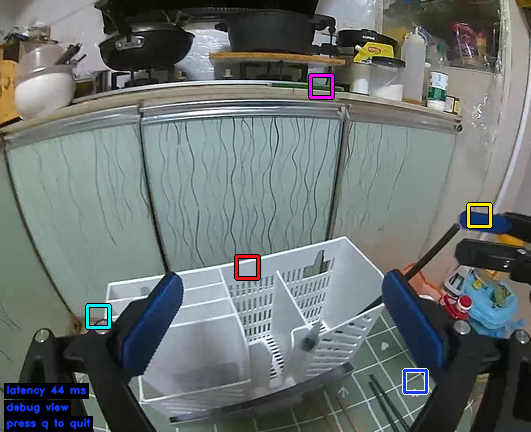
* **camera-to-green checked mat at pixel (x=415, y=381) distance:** 257 mm
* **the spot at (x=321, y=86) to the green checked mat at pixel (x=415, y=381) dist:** 631 mm
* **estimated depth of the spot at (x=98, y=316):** 699 mm
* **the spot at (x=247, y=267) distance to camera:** 226 mm
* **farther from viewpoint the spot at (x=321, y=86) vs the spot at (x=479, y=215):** The spot at (x=321, y=86)
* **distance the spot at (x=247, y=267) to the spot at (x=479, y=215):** 231 mm
